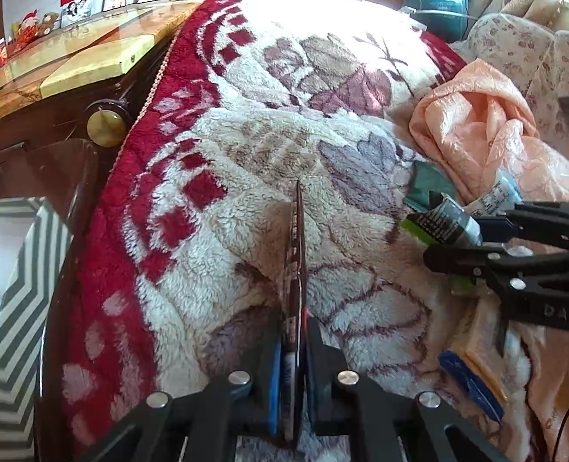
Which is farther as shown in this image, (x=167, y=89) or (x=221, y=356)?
(x=167, y=89)

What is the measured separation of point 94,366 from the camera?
0.331 ft

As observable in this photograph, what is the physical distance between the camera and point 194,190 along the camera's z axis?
0.554 feet

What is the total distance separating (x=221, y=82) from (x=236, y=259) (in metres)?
0.24

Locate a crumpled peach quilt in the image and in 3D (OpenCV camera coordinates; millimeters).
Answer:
(481, 133), at (251, -135, 257)

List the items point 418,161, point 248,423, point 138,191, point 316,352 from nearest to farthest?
point 248,423
point 316,352
point 138,191
point 418,161

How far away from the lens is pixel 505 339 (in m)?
0.12

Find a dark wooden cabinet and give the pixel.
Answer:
(36, 155)

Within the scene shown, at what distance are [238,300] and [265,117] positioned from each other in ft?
0.56

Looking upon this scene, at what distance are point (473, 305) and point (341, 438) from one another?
0.13m

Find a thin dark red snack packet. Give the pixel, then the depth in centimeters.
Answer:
[296, 263], 12.7 centimeters

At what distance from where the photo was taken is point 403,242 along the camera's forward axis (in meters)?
0.17

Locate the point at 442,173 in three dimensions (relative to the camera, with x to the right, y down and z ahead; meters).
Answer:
(0.177, -0.069, 0.258)

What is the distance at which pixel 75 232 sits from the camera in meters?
0.14

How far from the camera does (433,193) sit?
17.2 cm

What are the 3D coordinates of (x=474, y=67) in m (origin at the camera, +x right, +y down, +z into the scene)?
(0.283, -0.261, 0.269)

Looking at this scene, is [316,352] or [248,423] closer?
[248,423]

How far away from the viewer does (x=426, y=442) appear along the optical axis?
0.04 m

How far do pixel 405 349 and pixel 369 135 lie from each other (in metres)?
0.20

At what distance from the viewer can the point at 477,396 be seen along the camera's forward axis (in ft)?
0.32

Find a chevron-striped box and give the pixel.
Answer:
[19,305]
